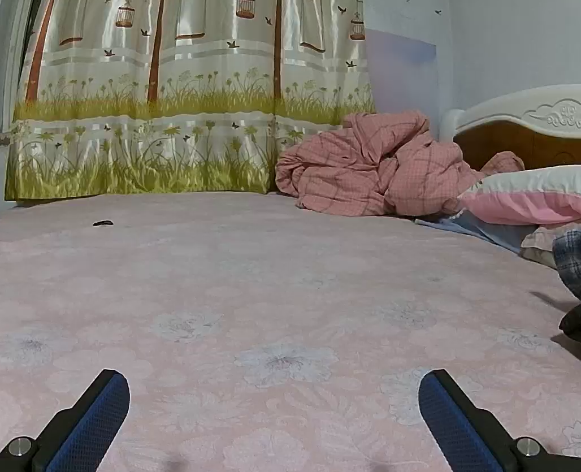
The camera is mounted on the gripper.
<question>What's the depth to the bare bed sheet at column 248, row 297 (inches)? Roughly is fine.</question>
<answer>about 16 in</answer>
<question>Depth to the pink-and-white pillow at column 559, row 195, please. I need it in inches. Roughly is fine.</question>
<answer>about 22 in</answer>
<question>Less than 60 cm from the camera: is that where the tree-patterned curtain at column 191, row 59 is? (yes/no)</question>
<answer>no</answer>
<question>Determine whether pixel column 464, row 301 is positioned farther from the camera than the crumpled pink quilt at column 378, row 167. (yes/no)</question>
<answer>no</answer>
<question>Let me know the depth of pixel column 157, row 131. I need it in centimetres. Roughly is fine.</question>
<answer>about 131 cm</answer>
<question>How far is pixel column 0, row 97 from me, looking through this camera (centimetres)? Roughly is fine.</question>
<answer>about 120 cm</answer>
